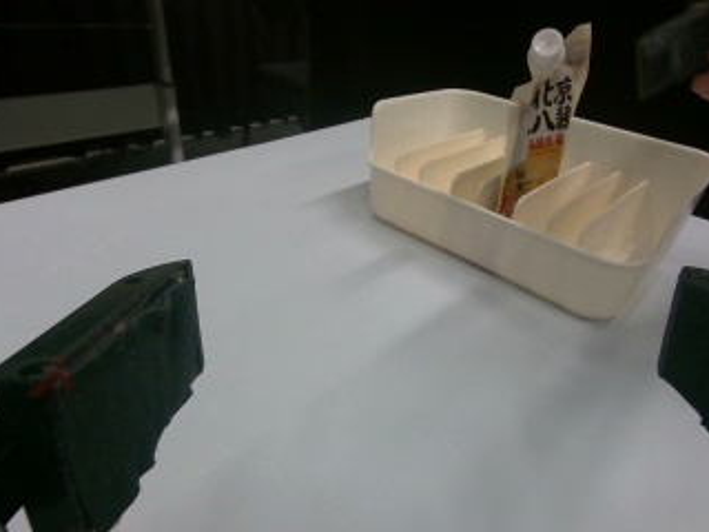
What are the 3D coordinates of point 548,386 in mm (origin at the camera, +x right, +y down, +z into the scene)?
(106, 66, 255)

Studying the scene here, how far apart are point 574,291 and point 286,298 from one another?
0.602 ft

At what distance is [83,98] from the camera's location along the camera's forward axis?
1613 millimetres

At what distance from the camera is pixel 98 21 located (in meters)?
1.733

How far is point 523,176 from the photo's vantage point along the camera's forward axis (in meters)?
0.334

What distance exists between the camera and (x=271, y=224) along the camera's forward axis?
1.295 ft

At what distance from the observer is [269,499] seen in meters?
0.196

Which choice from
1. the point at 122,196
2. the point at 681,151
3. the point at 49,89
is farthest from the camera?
the point at 49,89

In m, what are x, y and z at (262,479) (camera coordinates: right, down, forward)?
(-0.038, 0.089, 0.203)

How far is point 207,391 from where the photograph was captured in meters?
0.243

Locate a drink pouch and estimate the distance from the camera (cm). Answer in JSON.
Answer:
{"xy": [543, 109], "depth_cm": 31.4}

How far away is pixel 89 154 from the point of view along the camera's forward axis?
6.971ft

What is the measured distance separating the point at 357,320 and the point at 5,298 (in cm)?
21.0

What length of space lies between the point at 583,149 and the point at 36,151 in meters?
2.176

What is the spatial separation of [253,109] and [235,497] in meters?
2.579

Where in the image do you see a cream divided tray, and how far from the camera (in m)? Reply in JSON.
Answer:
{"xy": [535, 242], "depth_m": 0.299}

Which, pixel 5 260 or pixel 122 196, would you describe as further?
pixel 122 196

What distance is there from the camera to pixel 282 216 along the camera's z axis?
1.340 ft

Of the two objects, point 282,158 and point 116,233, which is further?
point 282,158
